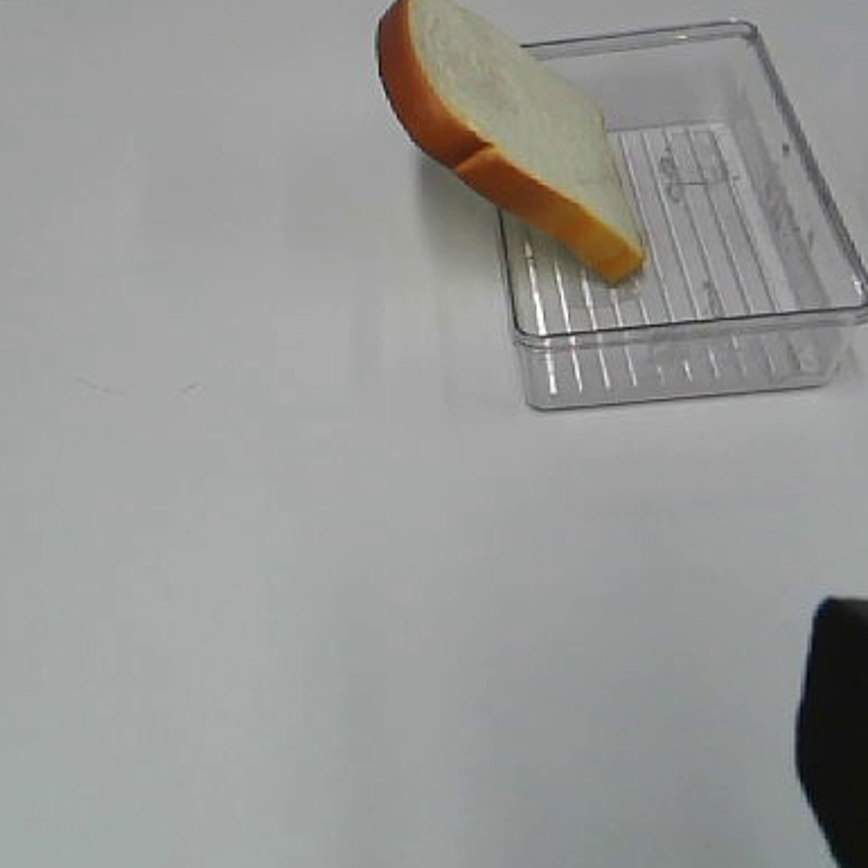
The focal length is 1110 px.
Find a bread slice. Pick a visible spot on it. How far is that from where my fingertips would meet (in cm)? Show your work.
Where the fingertips would meet: pixel (380, 682), depth ≈ 12.1 cm
Bread slice: pixel (479, 102), depth ≈ 44.3 cm
Ahead = object depth - fingertip depth = 44.3 - 12.1 = 32.2 cm
Right of the fingertips ≈ 3.9 cm
Down from the fingertips ≈ -14.6 cm
Total distance = √(ahead² + right² + down²) = √(32.2² + 3.9² + (-14.6)²) = 35.6 cm
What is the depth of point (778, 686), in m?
0.365
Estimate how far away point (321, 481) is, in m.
0.435
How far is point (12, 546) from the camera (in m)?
0.427
